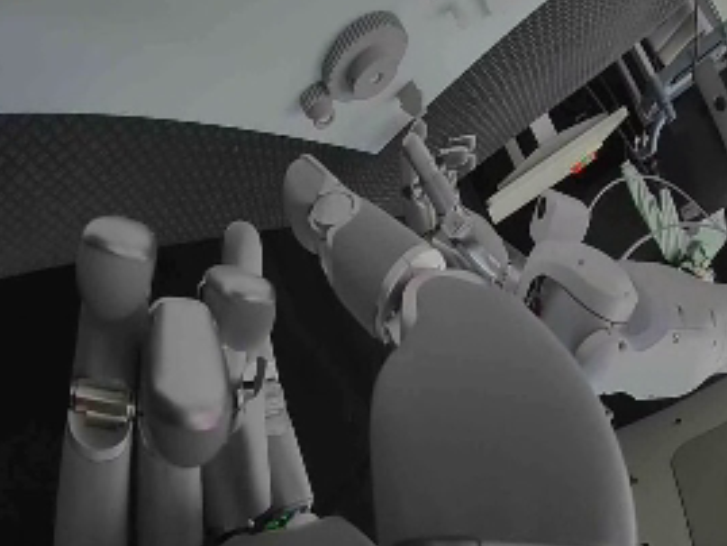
A gripper closing on the small gear seen at [366, 58] needs an opening of about 5.8 centimeters.
The picture puts the small gear seen at [366, 58] at a depth of 20.0 centimeters.
